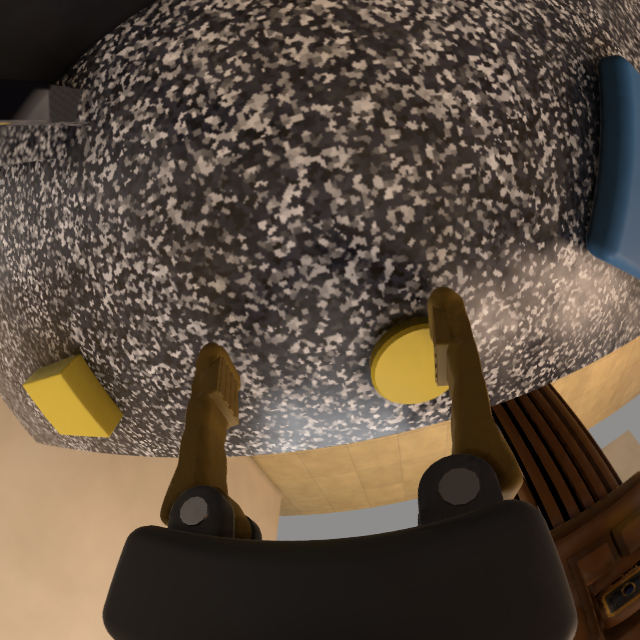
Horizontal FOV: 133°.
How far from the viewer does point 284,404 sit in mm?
179

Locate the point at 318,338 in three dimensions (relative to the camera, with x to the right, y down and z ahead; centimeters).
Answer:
(-0.1, 1.0, 15.4)

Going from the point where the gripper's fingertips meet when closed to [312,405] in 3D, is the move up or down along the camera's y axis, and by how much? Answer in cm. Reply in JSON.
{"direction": "down", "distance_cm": 4.8}

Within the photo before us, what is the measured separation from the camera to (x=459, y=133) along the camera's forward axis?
100 millimetres

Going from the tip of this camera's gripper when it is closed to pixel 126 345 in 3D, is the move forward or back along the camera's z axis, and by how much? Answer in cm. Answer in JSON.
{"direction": "forward", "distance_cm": 2.5}

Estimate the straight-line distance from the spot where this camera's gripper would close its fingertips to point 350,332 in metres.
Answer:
0.022

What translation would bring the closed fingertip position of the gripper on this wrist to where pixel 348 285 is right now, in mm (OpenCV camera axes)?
(11, -27, 4)

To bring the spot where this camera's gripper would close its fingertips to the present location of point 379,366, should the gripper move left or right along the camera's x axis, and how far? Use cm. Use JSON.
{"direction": "right", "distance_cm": 3.0}

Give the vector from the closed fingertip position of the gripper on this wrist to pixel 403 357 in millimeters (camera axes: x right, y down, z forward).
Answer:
(43, 11, 12)

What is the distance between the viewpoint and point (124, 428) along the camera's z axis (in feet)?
0.685

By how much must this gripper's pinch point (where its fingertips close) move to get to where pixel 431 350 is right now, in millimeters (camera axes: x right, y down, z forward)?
(59, 7, 10)

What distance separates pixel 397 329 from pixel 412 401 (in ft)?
0.174

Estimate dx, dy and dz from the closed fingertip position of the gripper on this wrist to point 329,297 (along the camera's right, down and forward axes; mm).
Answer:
(2, -21, 7)

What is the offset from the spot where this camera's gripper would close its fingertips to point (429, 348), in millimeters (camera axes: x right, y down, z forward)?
(58, 6, 9)

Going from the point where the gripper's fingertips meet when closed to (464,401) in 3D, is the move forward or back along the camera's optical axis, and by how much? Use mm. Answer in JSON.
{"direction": "back", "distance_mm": 68}

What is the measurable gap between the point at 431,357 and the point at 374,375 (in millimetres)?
34

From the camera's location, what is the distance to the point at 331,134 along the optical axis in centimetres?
10.4

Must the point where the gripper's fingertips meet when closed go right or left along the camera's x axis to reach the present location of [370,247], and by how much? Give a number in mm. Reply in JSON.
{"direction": "right", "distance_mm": 21}

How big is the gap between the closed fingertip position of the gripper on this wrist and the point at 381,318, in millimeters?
34

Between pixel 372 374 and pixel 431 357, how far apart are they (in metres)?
0.035
